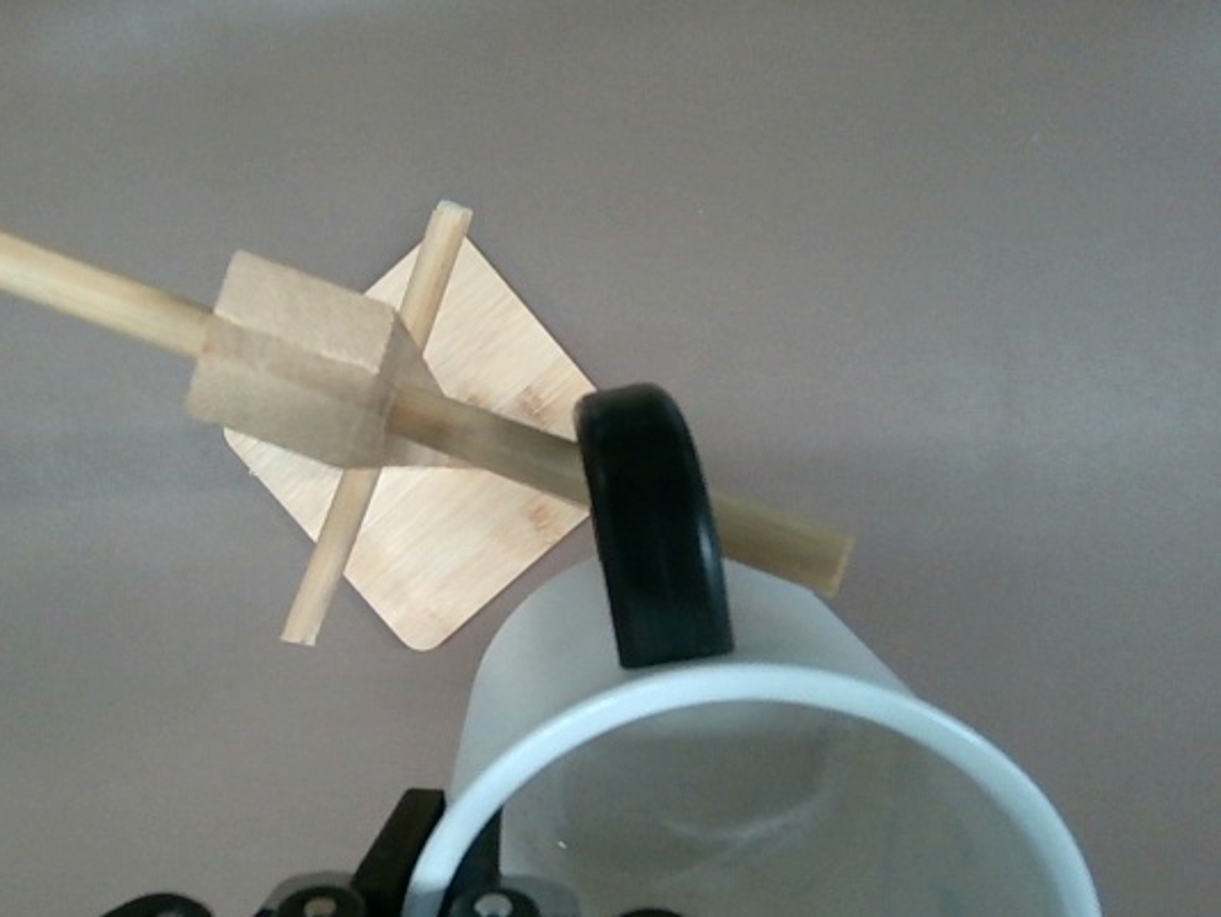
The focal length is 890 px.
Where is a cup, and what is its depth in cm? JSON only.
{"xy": [767, 790], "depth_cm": 19.7}
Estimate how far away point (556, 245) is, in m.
0.459
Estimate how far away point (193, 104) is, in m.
0.454
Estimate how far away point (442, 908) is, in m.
0.125
